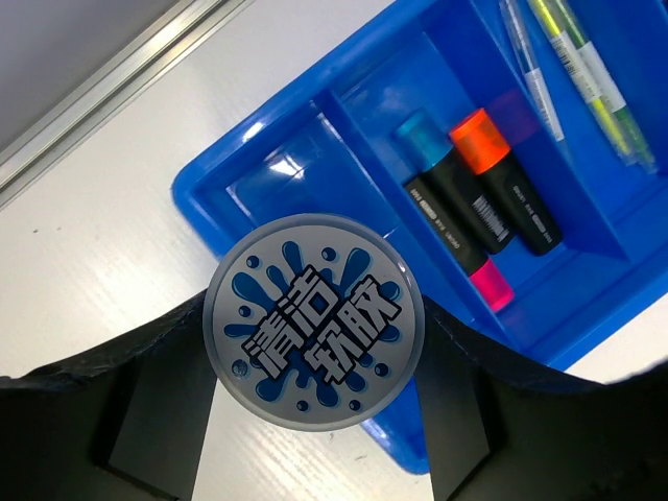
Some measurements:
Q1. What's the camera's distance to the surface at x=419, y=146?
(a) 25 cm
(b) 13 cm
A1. (a) 25 cm

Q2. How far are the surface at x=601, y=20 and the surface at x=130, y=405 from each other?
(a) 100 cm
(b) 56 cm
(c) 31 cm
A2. (c) 31 cm

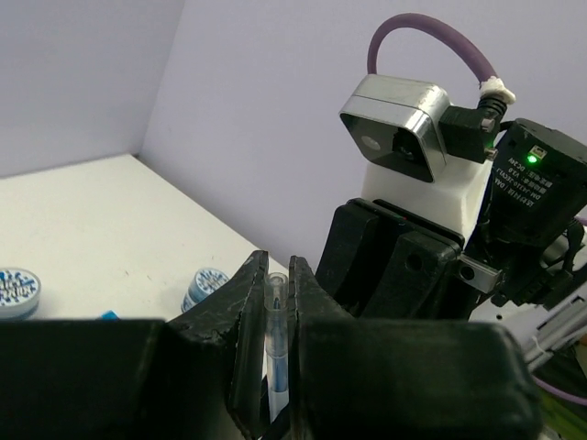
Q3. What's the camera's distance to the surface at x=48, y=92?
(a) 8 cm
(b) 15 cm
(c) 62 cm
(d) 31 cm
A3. (c) 62 cm

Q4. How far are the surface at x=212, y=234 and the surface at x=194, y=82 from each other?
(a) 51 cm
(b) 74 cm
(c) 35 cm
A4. (c) 35 cm

